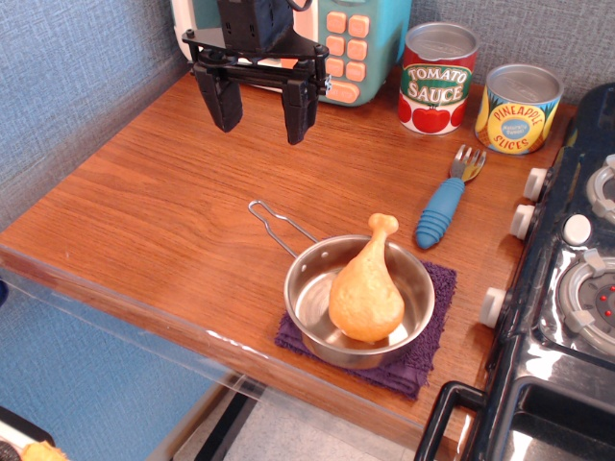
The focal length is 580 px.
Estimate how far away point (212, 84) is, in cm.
39.0
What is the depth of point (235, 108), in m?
0.42
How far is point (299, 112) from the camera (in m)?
0.38
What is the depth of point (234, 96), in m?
0.42
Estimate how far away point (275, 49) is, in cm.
36.2
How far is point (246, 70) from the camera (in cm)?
38.3
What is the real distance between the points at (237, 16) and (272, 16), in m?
0.02
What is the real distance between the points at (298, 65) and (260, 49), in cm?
2.5
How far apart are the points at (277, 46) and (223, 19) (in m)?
0.04
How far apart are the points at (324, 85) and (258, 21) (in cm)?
5.5
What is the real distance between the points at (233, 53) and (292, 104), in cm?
4.8
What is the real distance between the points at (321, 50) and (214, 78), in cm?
7.8
